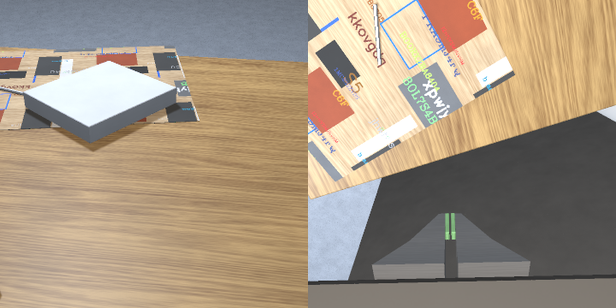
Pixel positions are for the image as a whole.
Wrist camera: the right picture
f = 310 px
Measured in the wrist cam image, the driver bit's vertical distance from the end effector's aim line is 54mm up.
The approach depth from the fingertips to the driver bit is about 281mm.
